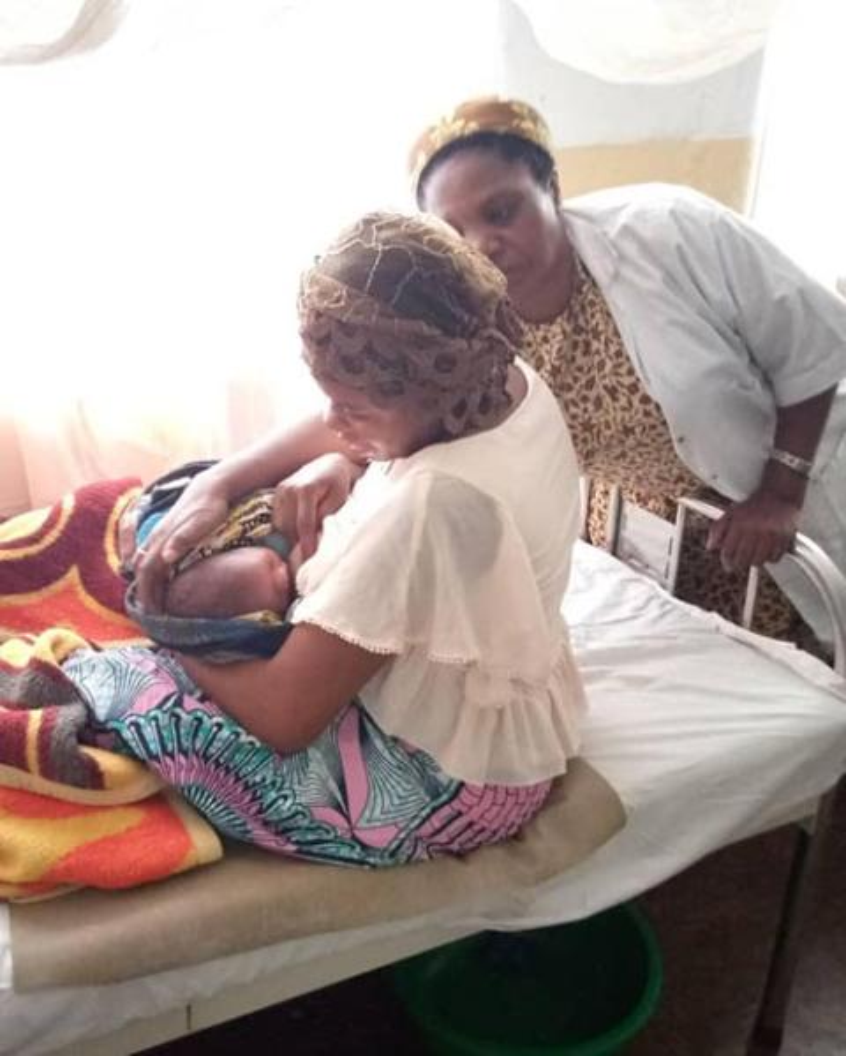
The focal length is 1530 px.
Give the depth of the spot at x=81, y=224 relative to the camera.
2.4 m.
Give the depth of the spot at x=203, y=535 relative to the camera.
2.1 m.
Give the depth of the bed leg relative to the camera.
2.2 m.
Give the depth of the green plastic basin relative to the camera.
2.4 m.
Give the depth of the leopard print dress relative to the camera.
2.5 m.
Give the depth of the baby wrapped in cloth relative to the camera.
2.0 m.
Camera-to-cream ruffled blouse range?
1.8 m.
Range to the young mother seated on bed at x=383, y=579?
1.8 m.
